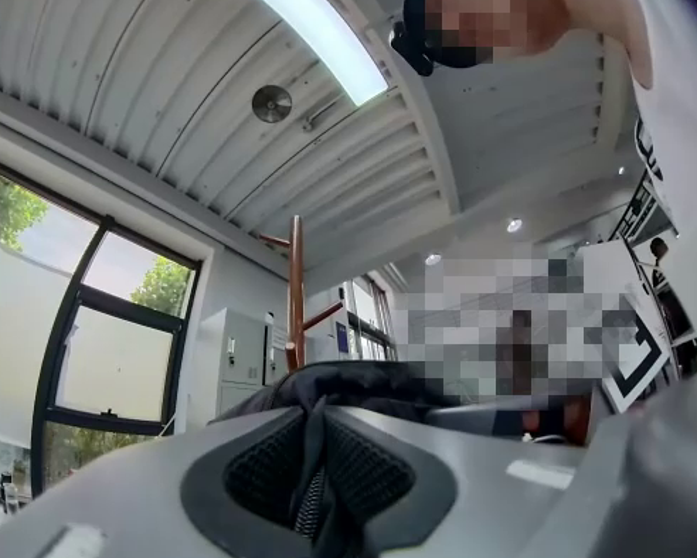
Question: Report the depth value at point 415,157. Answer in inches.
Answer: 69.3 in

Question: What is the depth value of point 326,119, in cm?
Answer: 136.5 cm

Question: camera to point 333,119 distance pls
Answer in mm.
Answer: 1376 mm

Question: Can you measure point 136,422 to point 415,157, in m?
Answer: 3.059 m

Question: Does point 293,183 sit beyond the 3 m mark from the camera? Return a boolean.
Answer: false

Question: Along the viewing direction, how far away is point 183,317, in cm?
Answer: 151.3 cm

